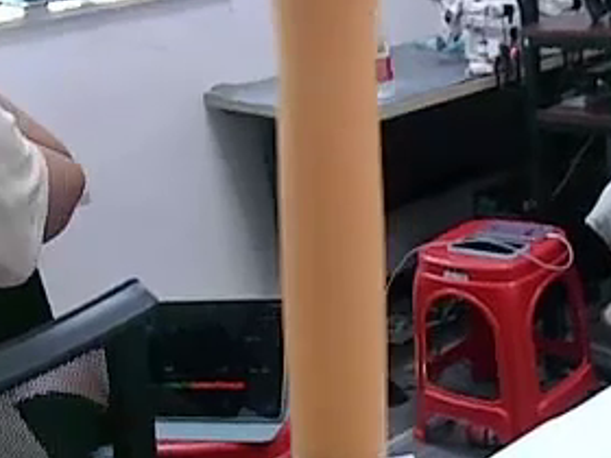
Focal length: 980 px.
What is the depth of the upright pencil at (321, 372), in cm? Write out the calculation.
Actual span: about 1.2 cm
Edge pixels: (287, 374), (386, 371)
Apparent span = sqrt((386 - 287)^2 + (374 - 371)^2) = 99 px
Distance = focal length * actual span / apparent span = 980 * 1.2 / 99 = 11.9 cm
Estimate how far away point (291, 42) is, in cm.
10.5
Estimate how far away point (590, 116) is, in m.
2.497
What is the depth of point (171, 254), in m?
2.585
